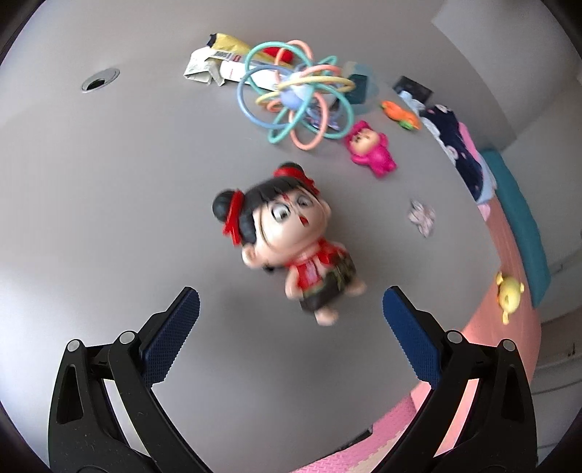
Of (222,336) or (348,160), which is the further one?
(348,160)

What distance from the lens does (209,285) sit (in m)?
0.132

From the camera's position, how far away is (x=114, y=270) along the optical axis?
0.368ft

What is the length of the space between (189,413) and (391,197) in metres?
0.261

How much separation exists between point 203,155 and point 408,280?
0.213 meters

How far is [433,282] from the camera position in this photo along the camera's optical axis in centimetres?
19.8

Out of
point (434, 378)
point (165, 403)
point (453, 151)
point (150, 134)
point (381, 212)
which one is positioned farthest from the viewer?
point (453, 151)

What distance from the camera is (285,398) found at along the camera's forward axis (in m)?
0.117

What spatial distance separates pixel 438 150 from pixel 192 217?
43.0cm

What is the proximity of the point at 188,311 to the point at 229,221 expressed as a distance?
5.0cm

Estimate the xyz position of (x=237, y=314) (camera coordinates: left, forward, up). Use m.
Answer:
(0.034, 0.131, -0.050)

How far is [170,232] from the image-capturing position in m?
0.136

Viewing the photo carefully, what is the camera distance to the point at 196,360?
0.364 ft

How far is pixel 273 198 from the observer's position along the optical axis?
0.381 feet

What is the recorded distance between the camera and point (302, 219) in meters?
0.114

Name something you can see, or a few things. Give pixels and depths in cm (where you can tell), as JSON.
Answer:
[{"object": "ring rattle", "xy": [295, 91]}, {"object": "crumpled scrap", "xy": [422, 217], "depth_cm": 23.2}, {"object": "orange toy", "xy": [400, 115], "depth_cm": 29.4}]

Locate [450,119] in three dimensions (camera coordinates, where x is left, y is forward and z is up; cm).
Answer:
(-45.9, 46.7, 33.2)

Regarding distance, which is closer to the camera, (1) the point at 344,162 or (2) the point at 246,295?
(2) the point at 246,295
